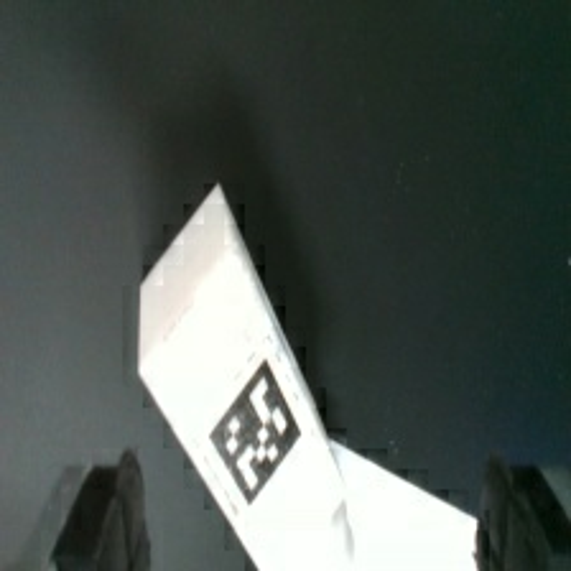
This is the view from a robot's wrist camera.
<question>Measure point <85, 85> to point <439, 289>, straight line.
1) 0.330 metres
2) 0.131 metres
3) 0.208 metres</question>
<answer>2</answer>
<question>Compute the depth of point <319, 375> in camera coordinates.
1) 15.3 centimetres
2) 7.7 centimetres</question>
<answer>1</answer>
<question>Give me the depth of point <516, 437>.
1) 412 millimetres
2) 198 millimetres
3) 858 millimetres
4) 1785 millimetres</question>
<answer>2</answer>
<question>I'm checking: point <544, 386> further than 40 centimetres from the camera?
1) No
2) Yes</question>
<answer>1</answer>
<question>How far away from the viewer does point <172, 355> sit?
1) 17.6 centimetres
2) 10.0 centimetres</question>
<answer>2</answer>
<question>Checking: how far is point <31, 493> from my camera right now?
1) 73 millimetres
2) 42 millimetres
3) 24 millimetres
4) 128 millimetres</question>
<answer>4</answer>
